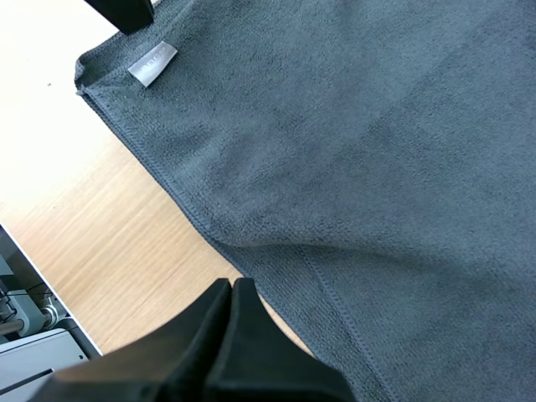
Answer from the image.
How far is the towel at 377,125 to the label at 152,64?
0.157 metres

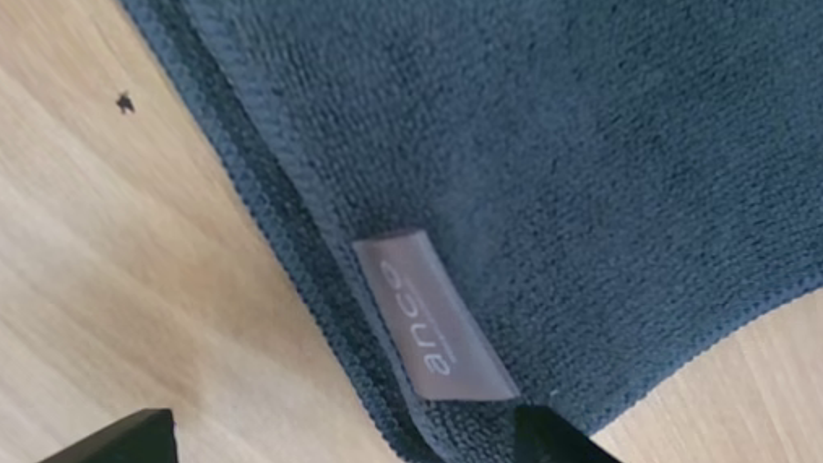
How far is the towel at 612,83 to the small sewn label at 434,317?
0.062 metres

